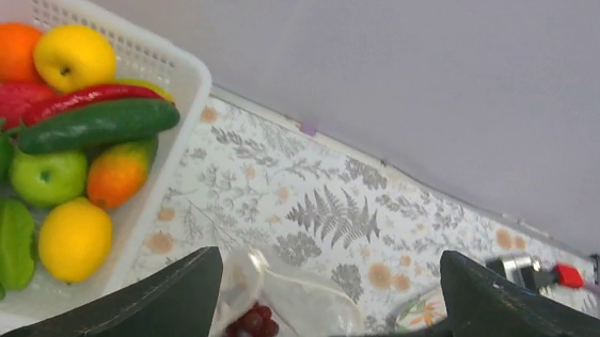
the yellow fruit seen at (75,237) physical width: 0.07 m.
